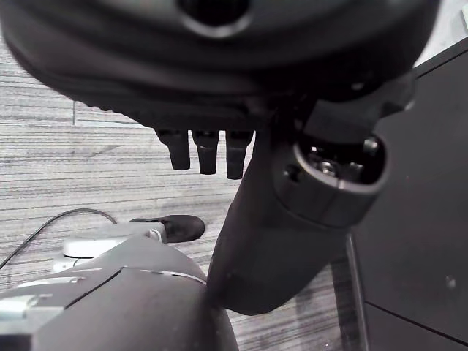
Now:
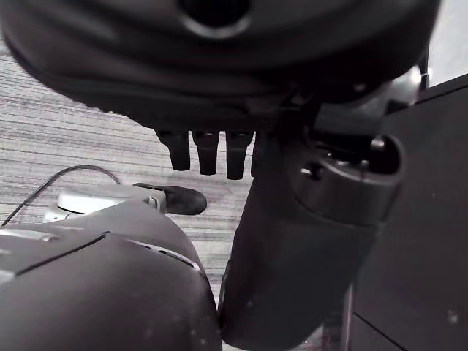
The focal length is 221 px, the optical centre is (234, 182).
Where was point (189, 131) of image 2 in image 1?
on the gripper
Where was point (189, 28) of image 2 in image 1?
on the gripper
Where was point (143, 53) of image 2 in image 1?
on the gripper
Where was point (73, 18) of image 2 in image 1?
on the gripper
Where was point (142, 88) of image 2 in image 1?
on the gripper
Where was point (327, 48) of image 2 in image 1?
on the gripper
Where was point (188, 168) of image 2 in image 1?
on the gripper
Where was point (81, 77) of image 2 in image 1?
on the gripper
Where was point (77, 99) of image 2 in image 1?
on the gripper
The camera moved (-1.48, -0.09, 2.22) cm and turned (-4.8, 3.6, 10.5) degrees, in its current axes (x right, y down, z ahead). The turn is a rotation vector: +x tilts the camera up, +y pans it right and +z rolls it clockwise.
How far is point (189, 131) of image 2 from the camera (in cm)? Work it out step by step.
Same point in image 1: it moves with the camera, so can't triangulate
Depth ≈ 6.0 cm
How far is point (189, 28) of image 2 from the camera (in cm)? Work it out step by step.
Same point in image 1: it moves with the camera, so can't triangulate
Depth ≈ 4.1 cm
